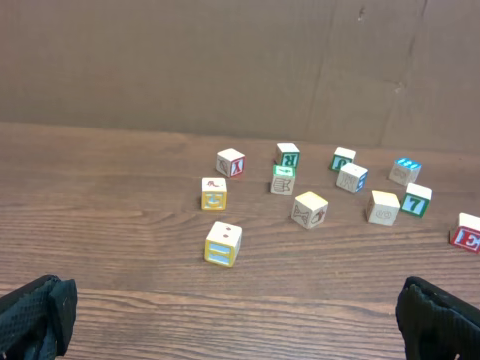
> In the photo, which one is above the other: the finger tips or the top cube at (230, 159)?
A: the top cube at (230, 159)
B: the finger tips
A
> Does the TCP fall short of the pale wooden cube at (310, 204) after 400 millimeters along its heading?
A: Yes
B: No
B
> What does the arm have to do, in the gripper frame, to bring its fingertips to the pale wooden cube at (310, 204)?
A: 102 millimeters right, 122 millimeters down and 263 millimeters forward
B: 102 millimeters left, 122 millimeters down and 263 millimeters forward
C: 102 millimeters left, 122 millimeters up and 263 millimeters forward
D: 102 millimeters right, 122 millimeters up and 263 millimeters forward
A
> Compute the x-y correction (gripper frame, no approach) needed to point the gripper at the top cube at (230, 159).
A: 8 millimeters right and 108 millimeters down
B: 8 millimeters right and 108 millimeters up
A
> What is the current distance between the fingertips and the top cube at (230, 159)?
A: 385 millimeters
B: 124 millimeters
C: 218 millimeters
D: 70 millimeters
A
